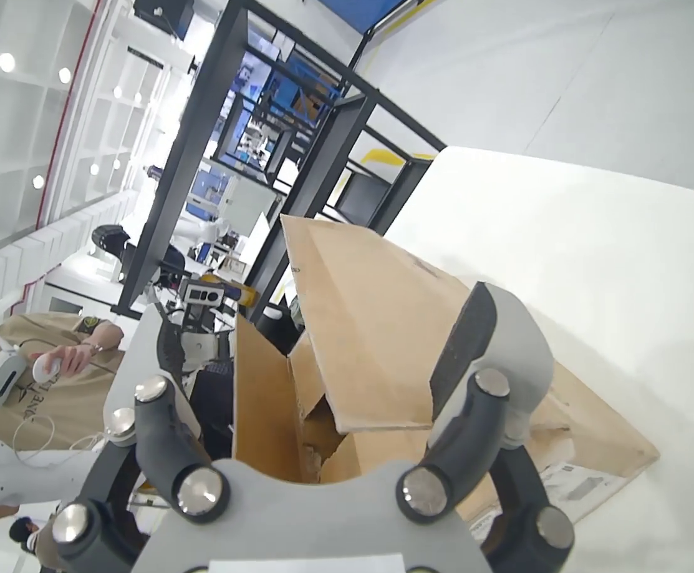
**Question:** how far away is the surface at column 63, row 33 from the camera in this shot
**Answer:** 312.4 centimetres

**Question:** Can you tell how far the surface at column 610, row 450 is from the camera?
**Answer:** 18.0 centimetres

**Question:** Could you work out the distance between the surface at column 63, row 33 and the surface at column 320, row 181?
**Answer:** 521.0 centimetres

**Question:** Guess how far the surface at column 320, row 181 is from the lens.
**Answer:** 72.0 centimetres

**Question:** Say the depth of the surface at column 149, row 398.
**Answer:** 7.2 centimetres

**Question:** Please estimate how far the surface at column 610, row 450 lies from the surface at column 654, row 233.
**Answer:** 20.8 centimetres

